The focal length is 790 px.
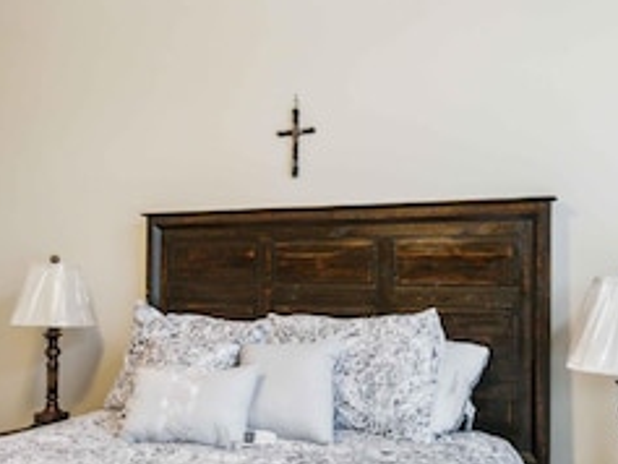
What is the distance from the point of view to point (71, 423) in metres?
2.77

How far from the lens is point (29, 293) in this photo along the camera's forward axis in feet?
11.2

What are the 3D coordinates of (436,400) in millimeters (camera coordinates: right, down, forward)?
(400, 536, 2499)

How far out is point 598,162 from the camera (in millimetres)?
2699

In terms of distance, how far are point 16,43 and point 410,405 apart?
2.82m

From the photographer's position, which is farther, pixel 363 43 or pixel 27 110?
pixel 27 110

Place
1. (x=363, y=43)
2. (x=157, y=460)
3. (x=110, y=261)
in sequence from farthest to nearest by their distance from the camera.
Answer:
(x=110, y=261) → (x=363, y=43) → (x=157, y=460)

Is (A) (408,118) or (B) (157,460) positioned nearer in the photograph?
(B) (157,460)

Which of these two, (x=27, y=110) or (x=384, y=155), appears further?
(x=27, y=110)

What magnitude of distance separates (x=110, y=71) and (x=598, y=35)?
2.14 meters

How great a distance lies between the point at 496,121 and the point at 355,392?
1091 millimetres

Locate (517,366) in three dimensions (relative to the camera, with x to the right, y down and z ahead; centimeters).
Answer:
(69, 45, 267)

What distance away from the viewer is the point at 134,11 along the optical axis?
3.70 metres

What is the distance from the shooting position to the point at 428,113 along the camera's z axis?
9.82 ft

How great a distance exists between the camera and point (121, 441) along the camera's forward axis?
243cm

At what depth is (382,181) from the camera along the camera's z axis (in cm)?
306

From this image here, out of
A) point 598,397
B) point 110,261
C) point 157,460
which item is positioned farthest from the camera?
point 110,261

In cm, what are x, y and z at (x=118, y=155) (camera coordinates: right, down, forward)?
(-89, -35, 370)

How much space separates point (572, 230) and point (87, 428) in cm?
177

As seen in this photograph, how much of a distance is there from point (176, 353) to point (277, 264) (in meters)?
0.62

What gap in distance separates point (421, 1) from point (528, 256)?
104cm

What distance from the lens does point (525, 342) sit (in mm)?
2664

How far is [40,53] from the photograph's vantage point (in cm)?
395
